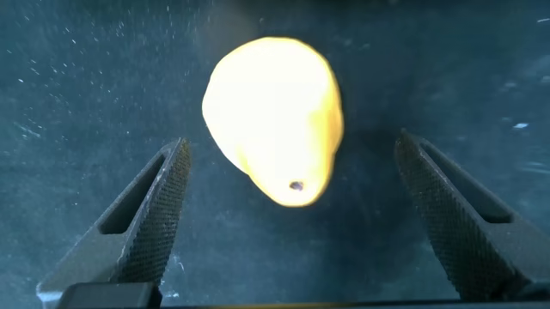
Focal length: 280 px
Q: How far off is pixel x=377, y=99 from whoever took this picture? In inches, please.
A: 6.5
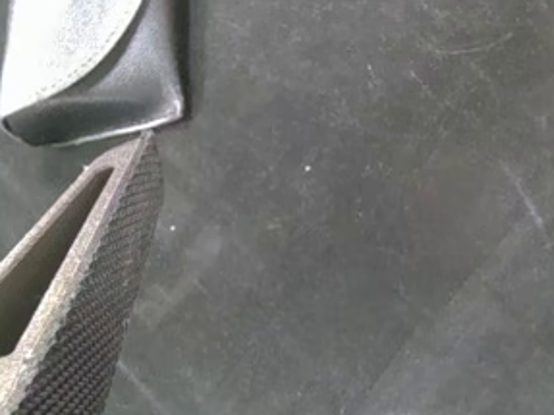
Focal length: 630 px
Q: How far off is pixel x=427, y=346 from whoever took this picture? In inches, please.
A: 8.8
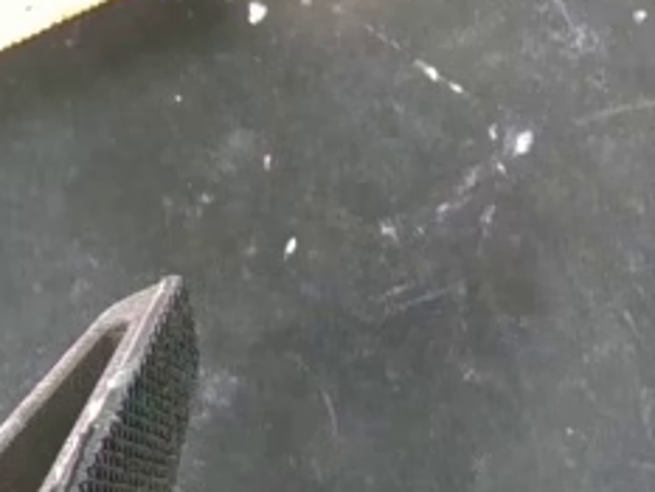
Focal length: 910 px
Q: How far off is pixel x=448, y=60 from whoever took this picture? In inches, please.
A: 11.4
